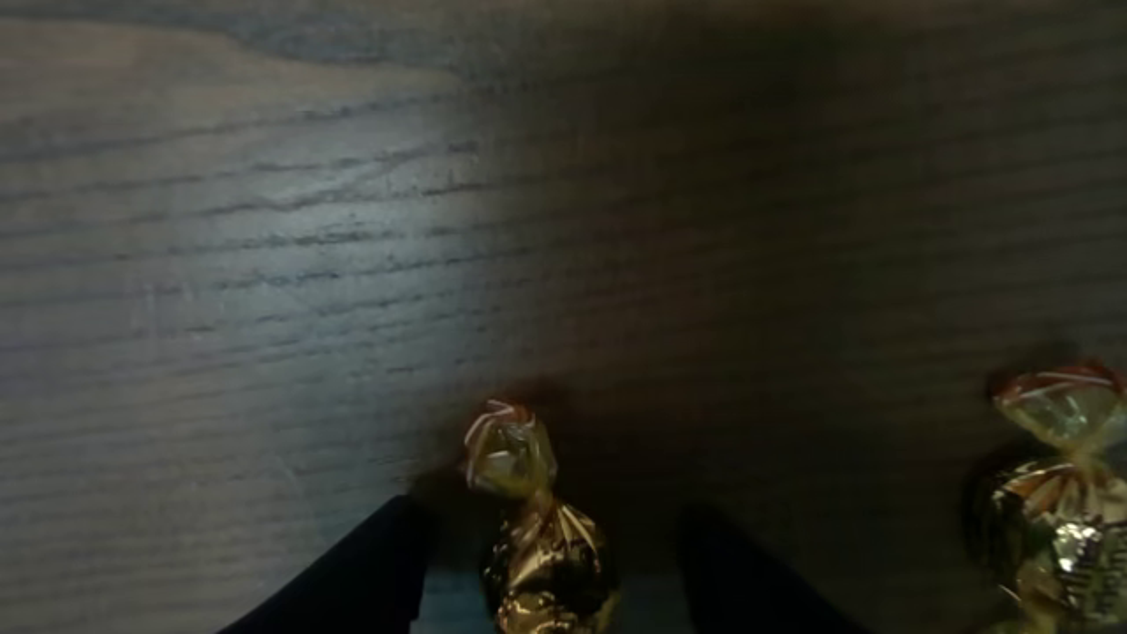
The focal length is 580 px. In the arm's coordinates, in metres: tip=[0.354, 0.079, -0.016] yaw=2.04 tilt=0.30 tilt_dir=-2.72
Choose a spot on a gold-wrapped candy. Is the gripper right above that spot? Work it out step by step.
Gold-wrapped candy: at (536, 527)
Where the gripper would land: (562, 499)
Error right in the picture ≈ -0.004 m
Error up in the picture ≈ 0.003 m
Picture right, in the arm's axes = (cos(yaw), sin(yaw)) = (cos(2.04), sin(2.04)) = (-0.452, 0.892)
Picture up, in the arm's axes = (-sin(yaw), cos(yaw)) = (-0.892, -0.452)
Move = error right × picture right + error up × picture up = -0.004 × (-0.452, 0.892) + 0.003 × (-0.892, -0.452) = (-0.001, -0.005) m
Goal = tip + move = (0.354, 0.079) + (-0.001, -0.005) = (0.353, 0.074) m
Distance to move = √((-0.001)² + (-0.005)²) = 0.005 m
Lined up (within 0.02 m)? 0.005 < 0.02, so yes
